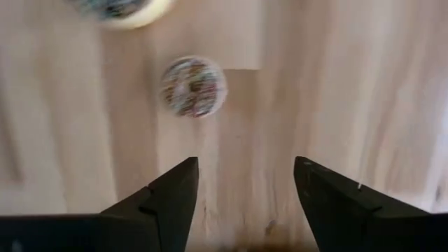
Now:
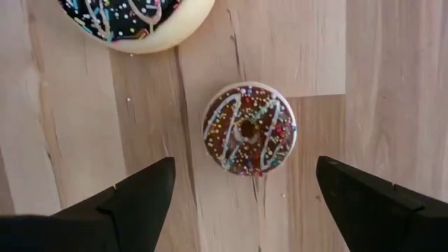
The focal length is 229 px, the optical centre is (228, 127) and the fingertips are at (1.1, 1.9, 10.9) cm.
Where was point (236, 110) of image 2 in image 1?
[184, 74]
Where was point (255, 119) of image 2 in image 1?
[196, 80]
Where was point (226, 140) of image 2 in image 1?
[176, 93]
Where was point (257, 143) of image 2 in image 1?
[196, 96]
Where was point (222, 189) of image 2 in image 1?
[174, 130]
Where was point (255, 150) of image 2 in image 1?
[194, 100]
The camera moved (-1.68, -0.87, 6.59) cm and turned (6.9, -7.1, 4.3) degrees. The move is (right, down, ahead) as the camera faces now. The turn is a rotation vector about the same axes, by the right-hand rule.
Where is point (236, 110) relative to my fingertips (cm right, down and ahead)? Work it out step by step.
In image 1: (184, 74)
Lens distortion: small
Corrected for the turn = (184, 74) rotated by (-6.9, 7.1, -4.3) degrees = (211, 105)
Disparity in x = 211 - 236 = -25 px
Pixels from centre = 211 - 228 = -17 px
Depth = (focal length * move right - pixels from centre * move ahead) / disparity = (229 * (-1.68) - (-17) * 6.59) / (-25) = (-384.72 - (-112.03)) / (-25) = -272.69 / (-25) = 10.9 cm
Right of the camera = (x - centre x) * depth / focal length = (236 - 228) * 10.9 / 229 = 0.4 cm
Down from the camera = (y - centre y) * depth / focal length = (110 - 127) * 10.9 / 229 = -0.8 cm
From the fingertips = (right, down, depth) - fingertips = (0.4, -0.8, 10.9) - (1.1, 1.9, 10.9) = (-0.7, -2.7, 0.0) cm
Would closing now pinch that exact spot? no
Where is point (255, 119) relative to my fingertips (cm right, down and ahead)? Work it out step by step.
In image 1: (196, 80)
Lens distortion: small
Corrected for the turn = (196, 80) rotated by (-6.9, 7.1, -4.3) degrees = (223, 110)
Disparity in x = 223 - 255 = -32 px
Pixels from centre = 223 - 228 = -5 px
Depth = (focal length * move right - pixels from centre * move ahead) / disparity = (229 * (-1.68) - (-5) * 6.59) / (-32) = (-384.72 - (-32.95)) / (-32) = -351.77 / (-32) = 11.0 cm
Right of the camera = (x - centre x) * depth / focal length = (255 - 228) * 11.0 / 229 = 1.3 cm
Down from the camera = (y - centre y) * depth / focal length = (119 - 127) * 11.0 / 229 = -0.4 cm
From the fingertips = (right, down, depth) - fingertips = (1.3, -0.4, 11.0) - (1.1, 1.9, 10.9) = (0.2, -2.3, 0.1) cm
Would closing now pinch that exact spot? no
